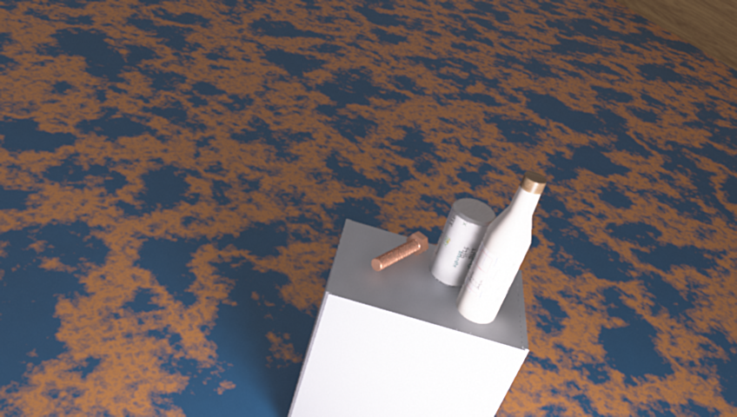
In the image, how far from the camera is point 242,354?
1.272 metres

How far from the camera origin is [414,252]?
113.3 centimetres

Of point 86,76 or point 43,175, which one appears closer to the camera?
point 43,175

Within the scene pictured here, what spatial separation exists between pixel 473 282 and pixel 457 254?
5.7cm

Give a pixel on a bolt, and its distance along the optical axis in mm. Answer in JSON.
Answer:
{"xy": [401, 251], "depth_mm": 1092}

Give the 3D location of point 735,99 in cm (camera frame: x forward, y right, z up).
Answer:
(331.8, 166.8, 49.5)

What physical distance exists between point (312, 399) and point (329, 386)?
0.042 m

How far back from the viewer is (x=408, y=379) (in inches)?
42.11

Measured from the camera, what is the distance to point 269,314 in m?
1.374

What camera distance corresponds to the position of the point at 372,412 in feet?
3.657

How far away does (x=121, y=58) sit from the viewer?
2.065 metres

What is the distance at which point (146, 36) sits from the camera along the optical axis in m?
2.226

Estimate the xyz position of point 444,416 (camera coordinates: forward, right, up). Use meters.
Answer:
(1.101, 0.115, -0.314)

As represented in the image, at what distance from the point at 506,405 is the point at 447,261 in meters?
0.415

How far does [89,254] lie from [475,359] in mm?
772

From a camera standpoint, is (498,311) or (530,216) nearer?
(530,216)

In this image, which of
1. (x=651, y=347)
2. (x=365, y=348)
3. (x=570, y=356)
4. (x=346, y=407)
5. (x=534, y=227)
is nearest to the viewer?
(x=365, y=348)

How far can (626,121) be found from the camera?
8.916ft

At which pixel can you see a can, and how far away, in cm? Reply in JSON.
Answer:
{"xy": [461, 241], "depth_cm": 104.4}
